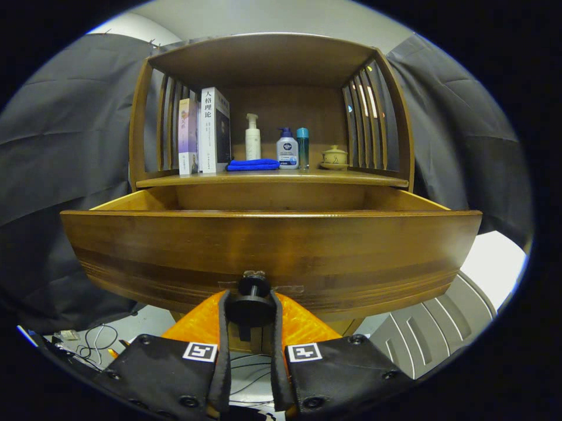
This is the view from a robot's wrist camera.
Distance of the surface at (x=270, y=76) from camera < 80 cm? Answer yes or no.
yes
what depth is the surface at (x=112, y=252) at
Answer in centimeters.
~13.9 cm
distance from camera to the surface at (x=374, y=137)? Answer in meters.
~0.420 m
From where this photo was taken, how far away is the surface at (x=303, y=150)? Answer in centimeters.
~53.7 cm
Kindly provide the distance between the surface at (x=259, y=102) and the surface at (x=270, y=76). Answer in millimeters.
~126 mm
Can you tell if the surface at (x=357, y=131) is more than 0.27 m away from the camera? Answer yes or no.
yes
